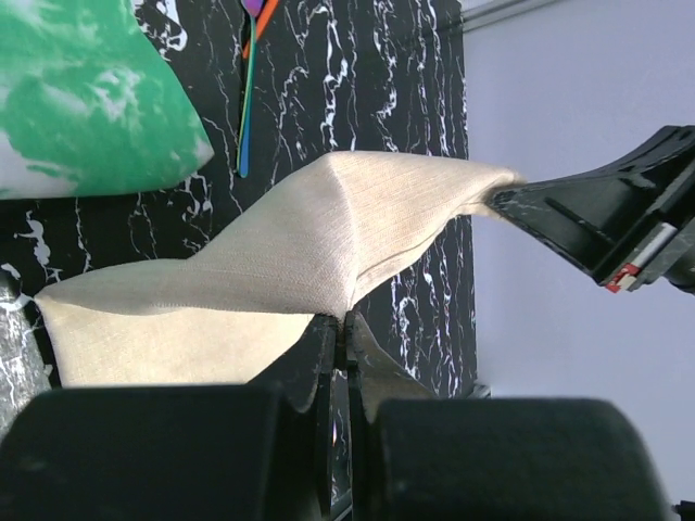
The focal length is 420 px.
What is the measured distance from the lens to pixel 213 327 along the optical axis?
36.1cm

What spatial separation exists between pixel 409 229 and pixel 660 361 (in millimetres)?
707

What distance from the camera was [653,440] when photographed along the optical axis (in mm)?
722

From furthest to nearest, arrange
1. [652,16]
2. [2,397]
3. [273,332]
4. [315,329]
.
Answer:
[652,16] → [273,332] → [2,397] → [315,329]

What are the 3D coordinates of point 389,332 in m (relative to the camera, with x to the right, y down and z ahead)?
(0.056, 0.094, 0.588)

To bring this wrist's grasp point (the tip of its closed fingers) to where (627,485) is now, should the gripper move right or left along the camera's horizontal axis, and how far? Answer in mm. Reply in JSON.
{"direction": "right", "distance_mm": 22}

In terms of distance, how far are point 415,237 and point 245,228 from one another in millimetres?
84

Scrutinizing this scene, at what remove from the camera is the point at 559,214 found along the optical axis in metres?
0.266

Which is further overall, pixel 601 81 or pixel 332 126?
pixel 601 81

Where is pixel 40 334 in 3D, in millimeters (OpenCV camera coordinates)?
(-200, 46, 271)

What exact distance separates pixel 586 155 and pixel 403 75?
354 millimetres

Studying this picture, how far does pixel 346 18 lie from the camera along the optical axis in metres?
0.505

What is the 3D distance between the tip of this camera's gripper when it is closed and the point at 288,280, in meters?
0.025

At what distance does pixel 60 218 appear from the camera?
0.913ft

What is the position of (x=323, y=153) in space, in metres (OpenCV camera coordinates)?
(-0.029, -0.125, 0.477)

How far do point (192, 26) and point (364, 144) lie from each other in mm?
244

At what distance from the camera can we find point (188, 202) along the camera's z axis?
0.350 meters

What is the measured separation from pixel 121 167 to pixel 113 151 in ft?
0.036

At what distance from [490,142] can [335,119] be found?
0.428 metres

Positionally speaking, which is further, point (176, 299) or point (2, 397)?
point (2, 397)

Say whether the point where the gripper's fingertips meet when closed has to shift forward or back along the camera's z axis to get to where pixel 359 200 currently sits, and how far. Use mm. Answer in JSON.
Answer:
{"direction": "forward", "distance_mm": 51}

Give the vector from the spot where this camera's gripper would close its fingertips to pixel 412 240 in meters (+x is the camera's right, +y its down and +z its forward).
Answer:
(0.033, -0.031, 0.063)

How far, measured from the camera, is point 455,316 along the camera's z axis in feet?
2.471

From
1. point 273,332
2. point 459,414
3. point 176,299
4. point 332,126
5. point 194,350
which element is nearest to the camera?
point 459,414

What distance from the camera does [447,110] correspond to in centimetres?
71.7

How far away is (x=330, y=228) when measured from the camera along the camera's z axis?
171 millimetres

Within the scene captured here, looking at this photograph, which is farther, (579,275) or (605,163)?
(579,275)
